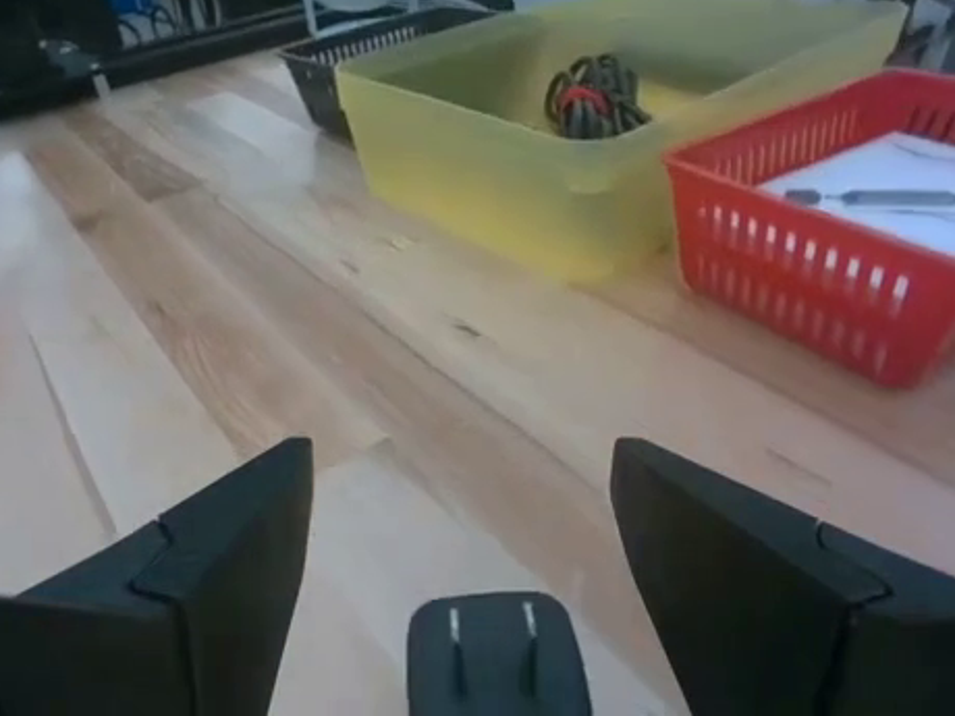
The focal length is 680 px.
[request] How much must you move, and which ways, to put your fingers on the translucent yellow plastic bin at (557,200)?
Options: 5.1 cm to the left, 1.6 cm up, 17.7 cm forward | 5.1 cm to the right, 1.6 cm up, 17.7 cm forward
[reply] 5.1 cm to the right, 1.6 cm up, 17.7 cm forward
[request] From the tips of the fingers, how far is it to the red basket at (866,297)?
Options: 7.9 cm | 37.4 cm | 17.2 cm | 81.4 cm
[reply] 17.2 cm
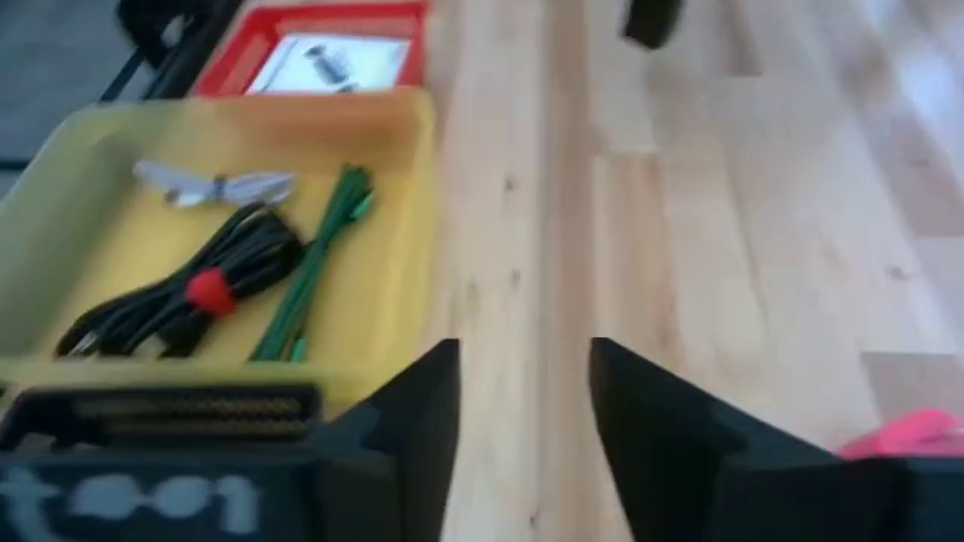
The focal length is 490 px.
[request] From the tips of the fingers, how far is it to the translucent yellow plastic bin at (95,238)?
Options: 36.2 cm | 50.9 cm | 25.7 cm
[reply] 36.2 cm
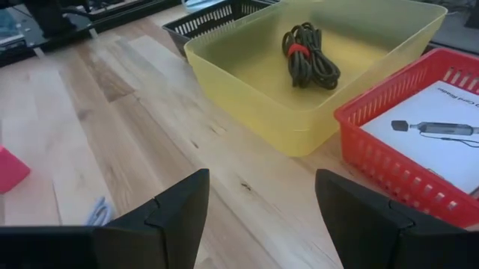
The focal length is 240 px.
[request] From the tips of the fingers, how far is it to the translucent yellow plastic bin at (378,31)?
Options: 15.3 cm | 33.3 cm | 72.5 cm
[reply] 33.3 cm
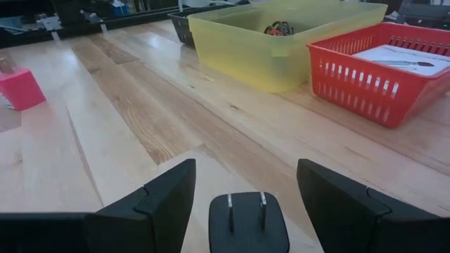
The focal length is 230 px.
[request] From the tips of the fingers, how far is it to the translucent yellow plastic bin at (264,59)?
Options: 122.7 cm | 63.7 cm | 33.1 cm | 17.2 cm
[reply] 17.2 cm
